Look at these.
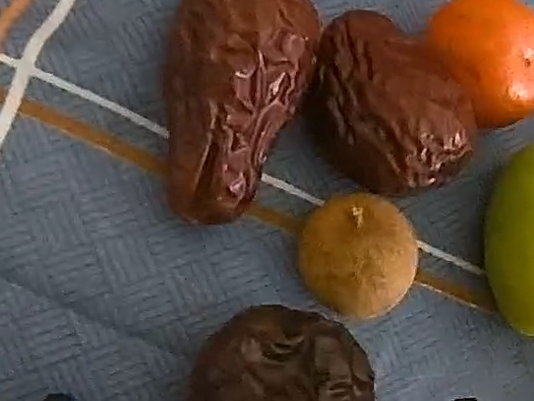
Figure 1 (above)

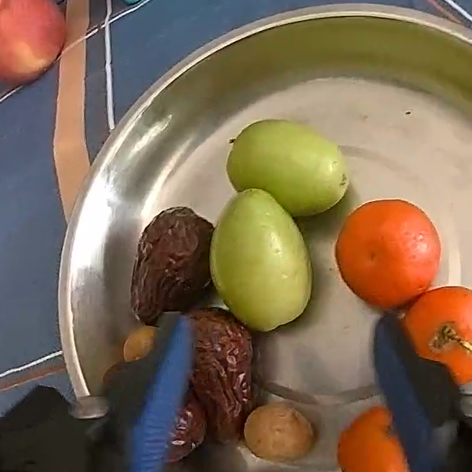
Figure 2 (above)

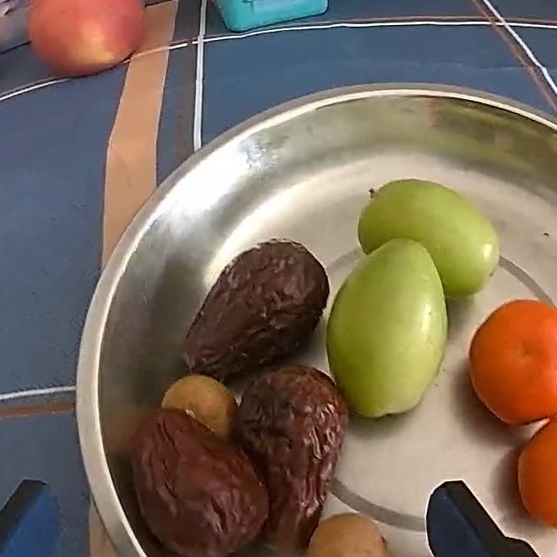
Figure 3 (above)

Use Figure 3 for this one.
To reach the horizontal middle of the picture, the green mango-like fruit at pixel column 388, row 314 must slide left.
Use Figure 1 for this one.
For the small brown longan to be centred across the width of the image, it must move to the left.
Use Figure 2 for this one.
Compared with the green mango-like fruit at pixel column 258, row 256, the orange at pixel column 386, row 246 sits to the right in the photo.
